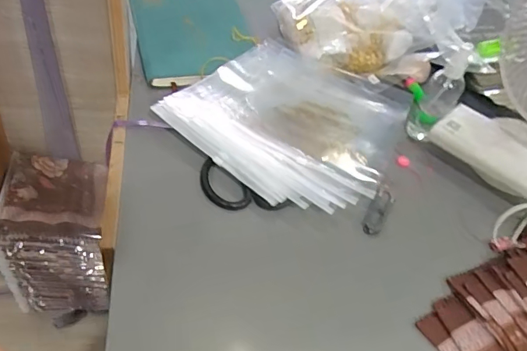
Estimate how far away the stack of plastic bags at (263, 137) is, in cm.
60.6
